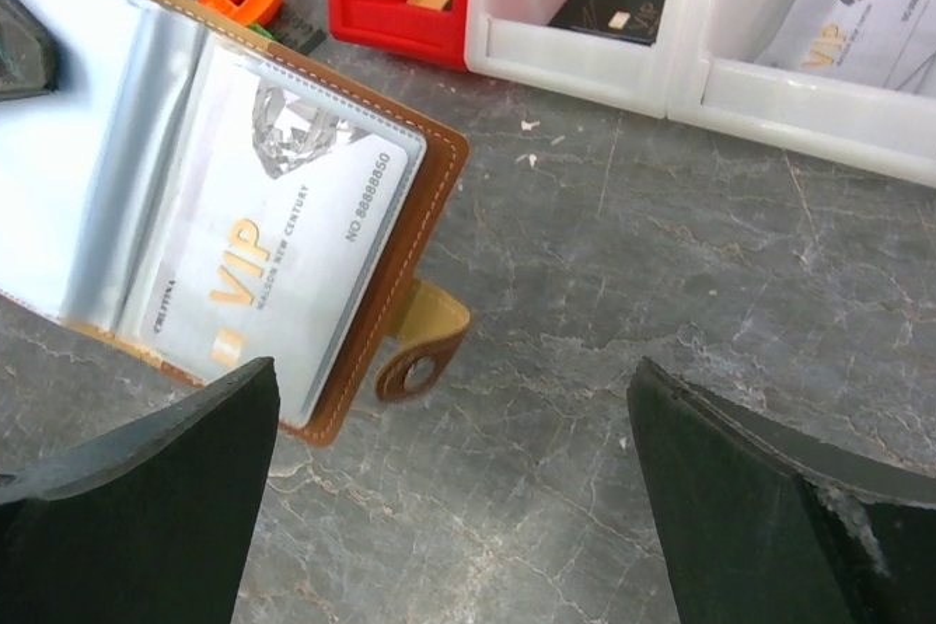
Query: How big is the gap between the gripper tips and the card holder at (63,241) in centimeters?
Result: 11.6 cm
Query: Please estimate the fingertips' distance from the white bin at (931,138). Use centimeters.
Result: 19.7 cm
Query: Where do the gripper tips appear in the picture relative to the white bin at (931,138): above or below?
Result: below
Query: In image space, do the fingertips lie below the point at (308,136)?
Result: yes
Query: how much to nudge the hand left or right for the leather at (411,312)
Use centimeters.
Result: 1.2 cm to the left
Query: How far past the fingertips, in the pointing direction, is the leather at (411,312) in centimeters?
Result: 2.4 cm
